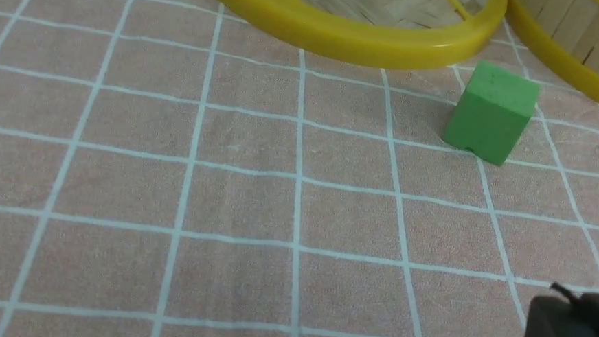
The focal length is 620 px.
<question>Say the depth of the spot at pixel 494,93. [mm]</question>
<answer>It's 311 mm away.</answer>
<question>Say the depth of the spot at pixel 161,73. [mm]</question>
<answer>It's 316 mm away.</answer>
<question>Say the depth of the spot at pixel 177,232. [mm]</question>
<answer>It's 251 mm away.</answer>
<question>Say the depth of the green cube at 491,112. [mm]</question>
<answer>It's 309 mm away.</answer>
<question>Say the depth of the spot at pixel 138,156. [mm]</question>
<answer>It's 275 mm away.</answer>
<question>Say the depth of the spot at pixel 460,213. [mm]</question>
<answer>It's 294 mm away.</answer>
